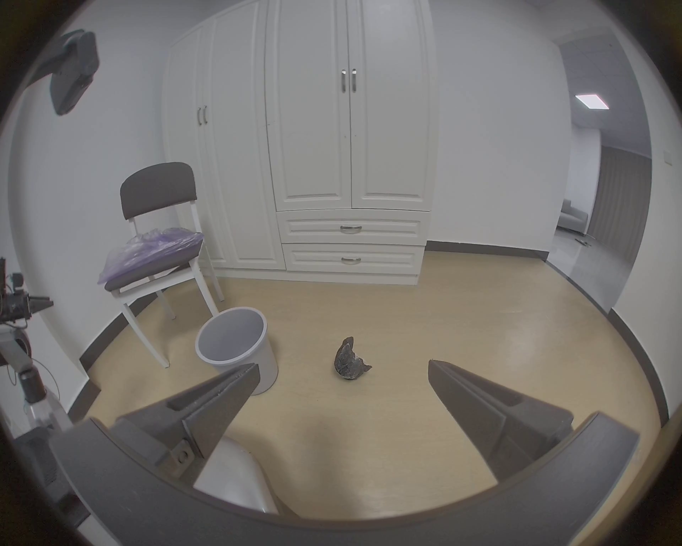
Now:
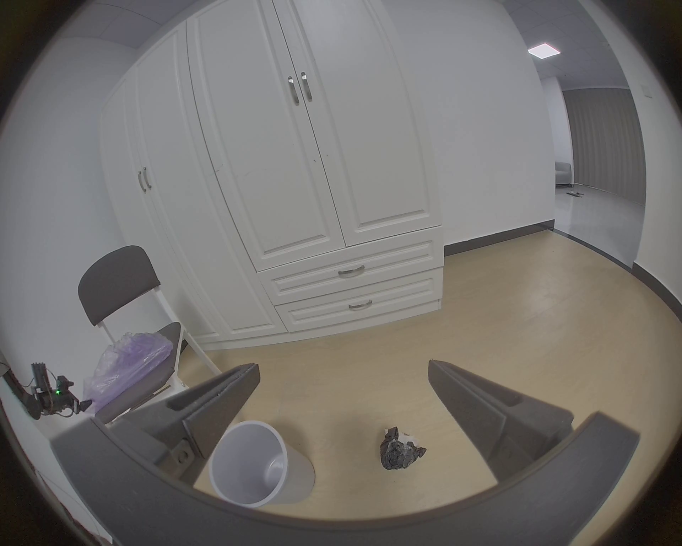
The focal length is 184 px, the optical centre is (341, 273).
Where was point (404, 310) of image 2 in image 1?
[385, 276]
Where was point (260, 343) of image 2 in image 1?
[259, 276]
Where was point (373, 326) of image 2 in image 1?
[357, 283]
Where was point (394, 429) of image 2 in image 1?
[350, 338]
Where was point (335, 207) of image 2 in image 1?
[351, 175]
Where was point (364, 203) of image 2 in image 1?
[374, 178]
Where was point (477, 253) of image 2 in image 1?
[466, 256]
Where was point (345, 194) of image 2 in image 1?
[361, 167]
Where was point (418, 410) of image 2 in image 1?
[374, 346]
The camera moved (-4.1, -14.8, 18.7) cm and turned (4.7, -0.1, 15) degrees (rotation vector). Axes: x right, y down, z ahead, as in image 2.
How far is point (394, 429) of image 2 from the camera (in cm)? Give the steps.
In image 1: (350, 338)
Lens distortion: too large to triangulate
Depth by eye ≈ 36.1 cm
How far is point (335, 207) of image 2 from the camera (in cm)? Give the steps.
In image 1: (351, 175)
Lens distortion: too large to triangulate
Depth by eye ≈ 64.2 cm
